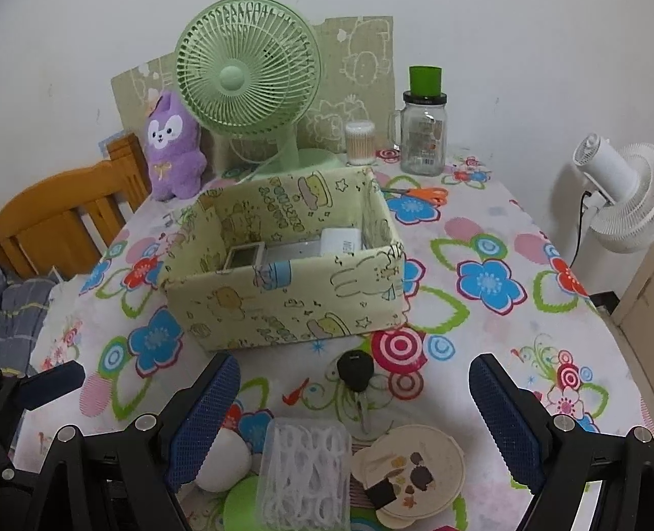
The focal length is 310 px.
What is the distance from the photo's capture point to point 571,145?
57.6 cm

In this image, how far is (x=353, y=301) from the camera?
9.76 inches

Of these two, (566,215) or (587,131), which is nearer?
(587,131)

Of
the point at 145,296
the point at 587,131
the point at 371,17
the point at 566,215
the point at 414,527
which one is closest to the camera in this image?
the point at 414,527

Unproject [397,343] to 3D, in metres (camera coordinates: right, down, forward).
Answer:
(0.064, 0.071, 0.276)

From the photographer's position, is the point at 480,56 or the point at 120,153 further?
the point at 120,153

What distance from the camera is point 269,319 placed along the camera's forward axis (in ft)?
0.838

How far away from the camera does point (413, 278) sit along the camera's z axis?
0.333 metres

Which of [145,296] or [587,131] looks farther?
[587,131]

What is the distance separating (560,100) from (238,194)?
2.395 feet

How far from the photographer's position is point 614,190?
45.3 centimetres

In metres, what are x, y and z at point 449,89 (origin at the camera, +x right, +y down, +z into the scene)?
(0.242, -0.365, 0.534)

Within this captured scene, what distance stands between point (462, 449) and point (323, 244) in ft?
0.805

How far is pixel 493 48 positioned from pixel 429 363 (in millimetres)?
621

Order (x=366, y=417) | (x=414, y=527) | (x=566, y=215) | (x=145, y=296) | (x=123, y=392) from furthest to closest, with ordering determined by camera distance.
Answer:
(x=566, y=215), (x=145, y=296), (x=123, y=392), (x=366, y=417), (x=414, y=527)

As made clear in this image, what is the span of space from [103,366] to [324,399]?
270mm

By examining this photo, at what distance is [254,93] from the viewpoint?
35.5 centimetres

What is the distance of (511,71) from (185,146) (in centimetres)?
68.2

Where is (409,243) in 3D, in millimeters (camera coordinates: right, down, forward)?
(101, -27, 377)

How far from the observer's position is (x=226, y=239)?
0.377 m

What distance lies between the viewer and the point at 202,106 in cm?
37.7

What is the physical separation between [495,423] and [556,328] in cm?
24.6

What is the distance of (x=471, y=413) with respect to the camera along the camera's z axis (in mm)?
212
